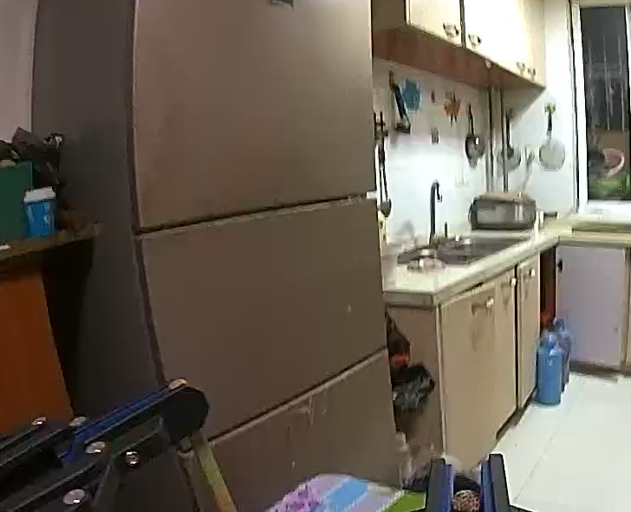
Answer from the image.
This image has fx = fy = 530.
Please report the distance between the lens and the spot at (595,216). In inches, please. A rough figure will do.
roughly 114 inches
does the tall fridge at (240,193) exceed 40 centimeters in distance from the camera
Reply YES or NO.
YES
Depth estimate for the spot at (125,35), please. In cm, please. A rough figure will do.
roughly 74 centimeters
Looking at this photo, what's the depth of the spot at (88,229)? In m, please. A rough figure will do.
roughly 0.89 meters
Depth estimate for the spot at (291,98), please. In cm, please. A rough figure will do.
roughly 94 centimeters
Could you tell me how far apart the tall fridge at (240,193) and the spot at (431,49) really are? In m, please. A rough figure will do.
roughly 1.49 meters
